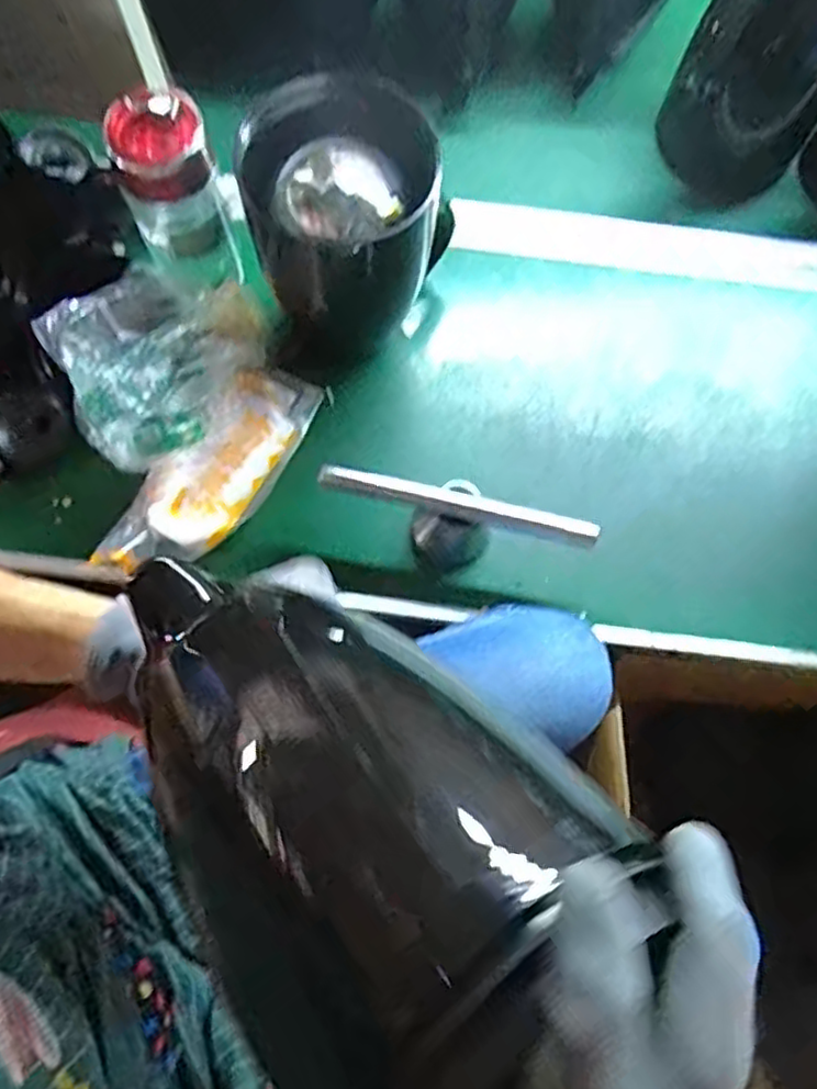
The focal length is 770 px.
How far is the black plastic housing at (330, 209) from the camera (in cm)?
57.6
